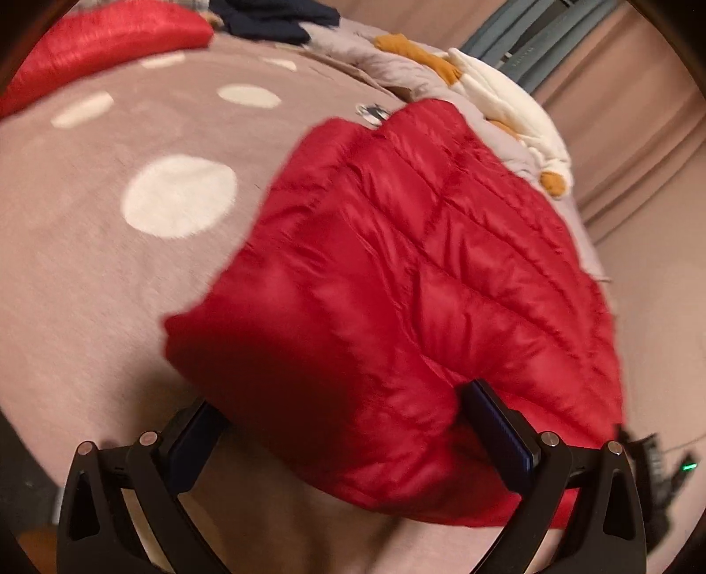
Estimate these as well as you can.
**Question:** depth of the point at column 234, row 213
1) 0.137 meters
2) 0.093 meters
**Answer:** 1) 0.137 meters

**Question:** So how far away from us is the point at column 489, row 363 in this picture?
1) 0.384 meters
2) 0.116 meters
3) 0.211 meters
**Answer:** 2) 0.116 meters

**Question:** In this image, which is closer: the point at column 241, row 203 or the point at column 309, row 404?
1) the point at column 309, row 404
2) the point at column 241, row 203
**Answer:** 1) the point at column 309, row 404

